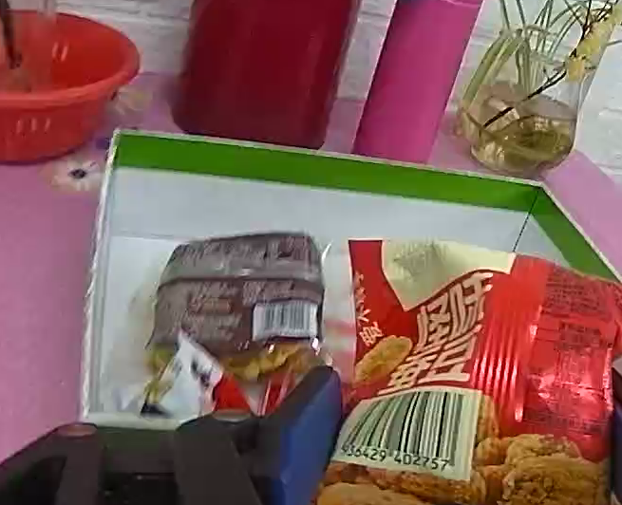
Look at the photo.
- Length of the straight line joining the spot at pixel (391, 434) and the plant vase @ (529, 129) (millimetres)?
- 550 mm
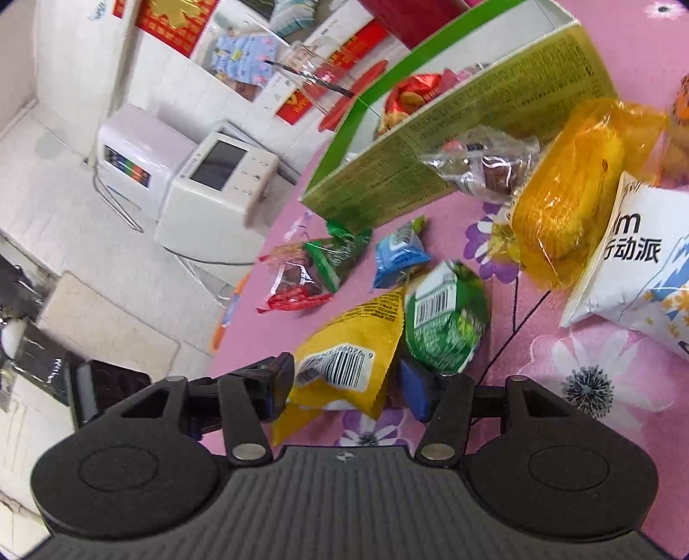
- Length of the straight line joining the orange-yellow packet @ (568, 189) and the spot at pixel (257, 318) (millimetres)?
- 428 mm
